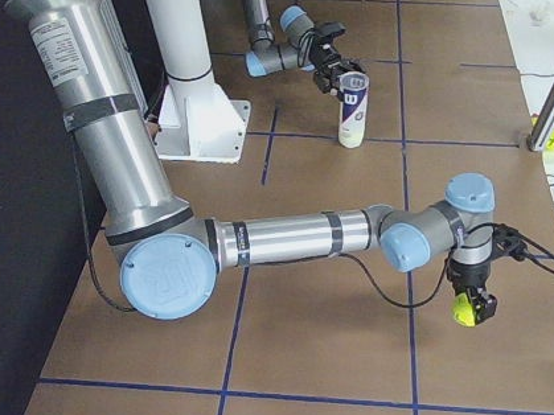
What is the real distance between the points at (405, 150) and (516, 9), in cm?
115.3
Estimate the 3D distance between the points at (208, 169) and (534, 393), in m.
1.01
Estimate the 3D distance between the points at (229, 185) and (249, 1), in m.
0.61
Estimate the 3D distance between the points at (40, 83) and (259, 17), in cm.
69.1
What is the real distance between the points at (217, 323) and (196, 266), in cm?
52.2
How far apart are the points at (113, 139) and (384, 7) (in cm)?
165.7
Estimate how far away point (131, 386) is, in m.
1.03
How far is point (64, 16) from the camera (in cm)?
54.3
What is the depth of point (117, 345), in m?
1.09
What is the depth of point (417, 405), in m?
1.01
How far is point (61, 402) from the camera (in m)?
1.01
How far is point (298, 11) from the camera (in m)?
1.37
